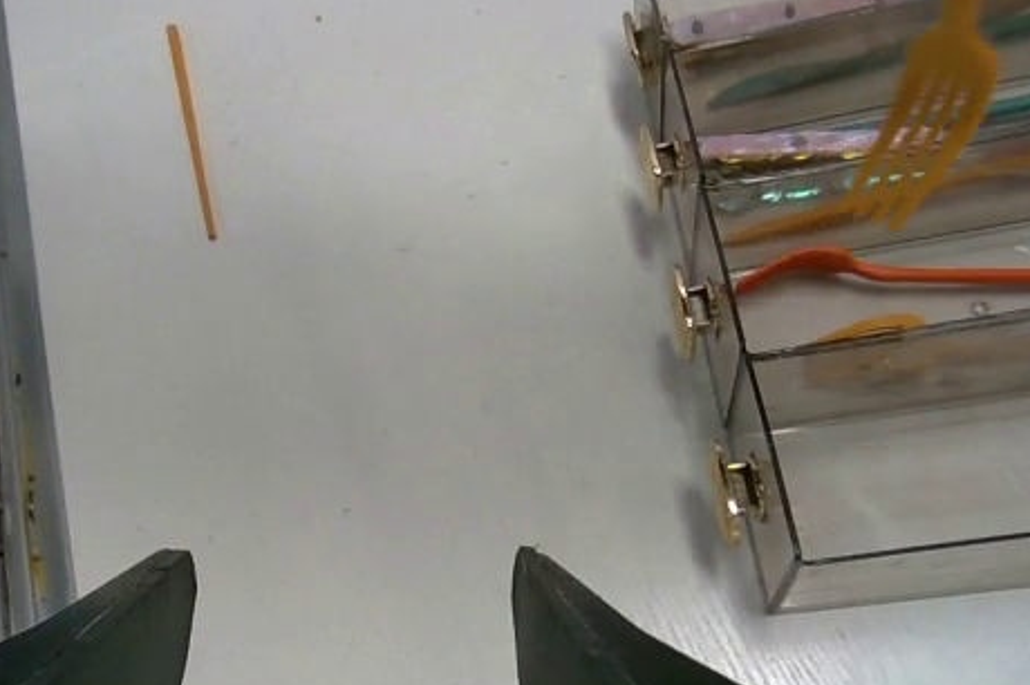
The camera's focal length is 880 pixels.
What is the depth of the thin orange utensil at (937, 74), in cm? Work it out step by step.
True size ≈ 4.0 cm
Opposite edges: (906, 61), (991, 97)
Size in pixels = √((991 − 906)² + (97 − 61)²) = 92 px
Depth = focal length × true size ÷ size in pixels = 880 × 4.0 ÷ 92 = 38.3 cm
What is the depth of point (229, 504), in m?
0.410
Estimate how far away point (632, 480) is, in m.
0.368
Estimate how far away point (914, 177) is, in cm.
38.6
